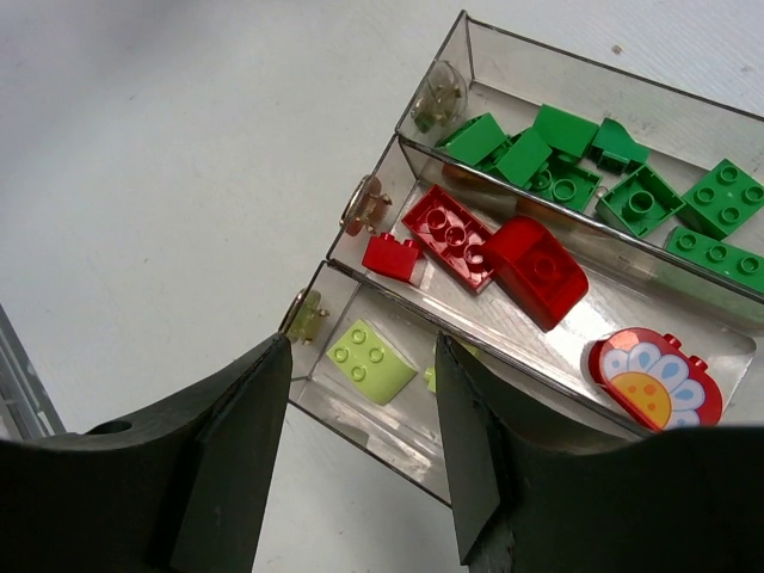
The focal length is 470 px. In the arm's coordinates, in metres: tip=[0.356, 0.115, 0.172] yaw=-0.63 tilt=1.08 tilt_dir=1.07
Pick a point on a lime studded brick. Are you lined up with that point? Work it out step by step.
Lime studded brick: pixel (370, 363)
Going straight down, the gripper lands at: (429, 362)
Error right in the image ≈ -0.035 m
Error up in the image ≈ -0.002 m
Image right, in the arm's axes = (cos(yaw), sin(yaw)) = (cos(-0.63), sin(-0.63)) = (0.808, -0.589)
Image up, in the arm's axes = (-sin(yaw), cos(yaw)) = (0.589, 0.808)
Move = error right × image right + error up × image up = -0.035 × (0.808, -0.589) + (-0.002) × (0.589, 0.808) = (-0.029, 0.019) m
Goal = tip + move = (0.356, 0.115) + (-0.029, 0.019) = (0.327, 0.134) m
Length of the move = √((-0.029)² + 0.019²) = 0.035 m
Lined up (within 0.02 m)? 0.035 ≥ 0.02, so no
